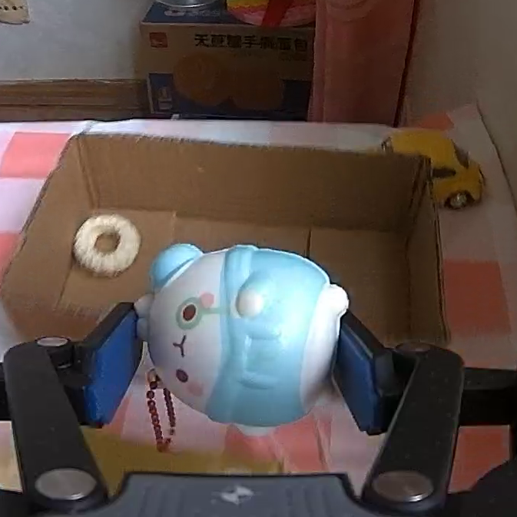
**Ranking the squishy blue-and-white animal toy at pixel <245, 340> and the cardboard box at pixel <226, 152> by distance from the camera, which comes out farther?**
the cardboard box

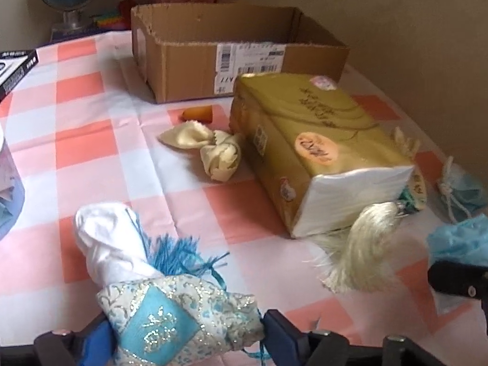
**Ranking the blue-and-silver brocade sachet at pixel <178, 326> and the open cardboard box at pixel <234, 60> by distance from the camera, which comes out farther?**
the open cardboard box

